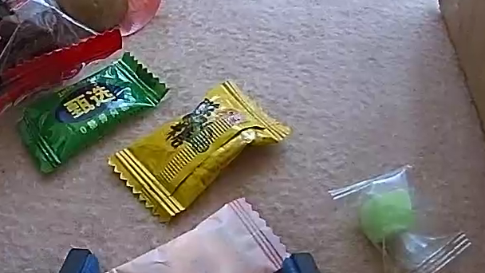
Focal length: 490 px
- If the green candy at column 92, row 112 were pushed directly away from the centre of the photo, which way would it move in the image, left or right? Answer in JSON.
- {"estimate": "left"}
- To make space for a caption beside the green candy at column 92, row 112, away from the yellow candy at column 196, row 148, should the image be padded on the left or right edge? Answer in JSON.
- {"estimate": "left"}
